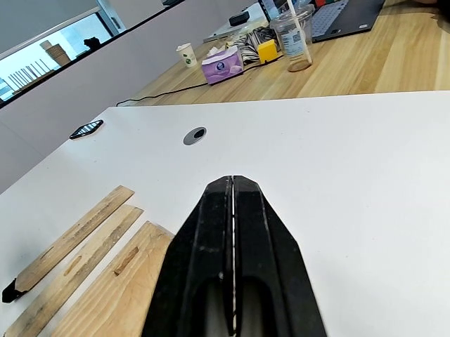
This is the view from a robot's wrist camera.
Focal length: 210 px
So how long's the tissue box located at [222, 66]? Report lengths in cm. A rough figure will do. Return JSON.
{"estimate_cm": 12}
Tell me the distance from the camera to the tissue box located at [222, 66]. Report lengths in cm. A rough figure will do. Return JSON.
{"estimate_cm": 65}
